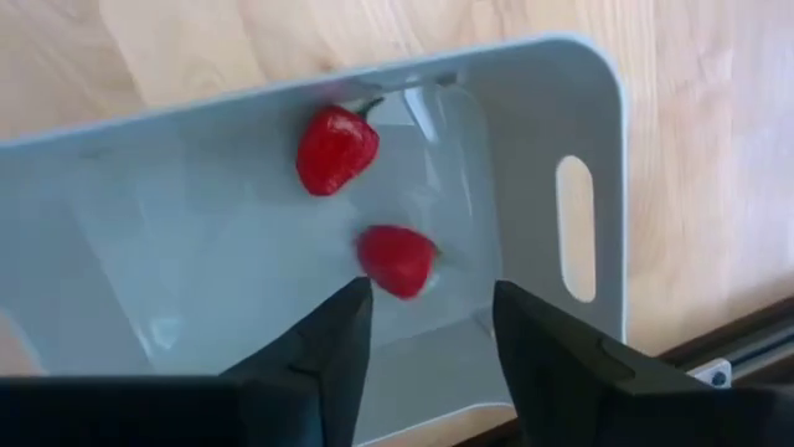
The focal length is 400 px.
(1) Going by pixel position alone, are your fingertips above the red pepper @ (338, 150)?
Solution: No.
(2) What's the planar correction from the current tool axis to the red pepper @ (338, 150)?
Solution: Left by 3.6 centimetres and up by 2.6 centimetres.
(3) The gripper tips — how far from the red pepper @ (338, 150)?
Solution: 8.5 centimetres.
